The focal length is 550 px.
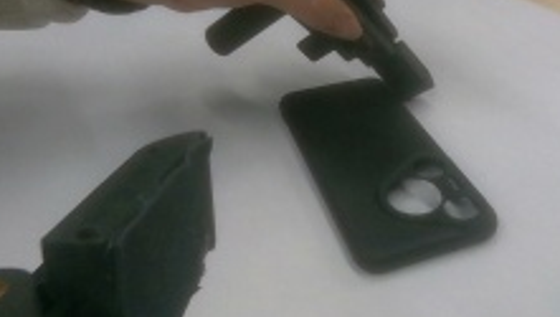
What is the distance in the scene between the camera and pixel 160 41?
0.476 m

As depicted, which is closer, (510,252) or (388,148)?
(510,252)

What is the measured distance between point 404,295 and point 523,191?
101 millimetres

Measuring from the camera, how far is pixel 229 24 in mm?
366

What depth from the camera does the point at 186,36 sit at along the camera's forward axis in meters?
0.482

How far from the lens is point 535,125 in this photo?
0.342 meters

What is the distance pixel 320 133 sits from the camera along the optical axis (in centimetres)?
34.0

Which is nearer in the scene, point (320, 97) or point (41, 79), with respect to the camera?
point (320, 97)

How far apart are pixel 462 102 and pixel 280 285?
7.61 inches

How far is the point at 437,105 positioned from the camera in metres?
0.369

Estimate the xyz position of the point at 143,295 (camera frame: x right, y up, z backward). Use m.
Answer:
(-0.017, -0.018, -0.076)

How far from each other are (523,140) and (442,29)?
16.9 centimetres

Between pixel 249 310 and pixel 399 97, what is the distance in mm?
183

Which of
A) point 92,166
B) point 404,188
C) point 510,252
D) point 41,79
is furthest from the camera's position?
point 41,79

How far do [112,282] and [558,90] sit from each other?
380 mm

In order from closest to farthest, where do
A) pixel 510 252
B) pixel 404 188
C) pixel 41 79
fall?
1. pixel 510 252
2. pixel 404 188
3. pixel 41 79

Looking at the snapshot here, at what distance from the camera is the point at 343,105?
36.3 centimetres

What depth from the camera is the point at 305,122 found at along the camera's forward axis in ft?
1.150

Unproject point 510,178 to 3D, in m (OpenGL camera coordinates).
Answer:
(0.133, -0.012, -0.303)

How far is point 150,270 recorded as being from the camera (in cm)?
7.7

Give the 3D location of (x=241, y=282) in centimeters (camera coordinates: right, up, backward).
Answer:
(-1.7, -5.8, -26.6)

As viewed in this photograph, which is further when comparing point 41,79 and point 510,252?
point 41,79

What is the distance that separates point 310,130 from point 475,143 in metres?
0.104
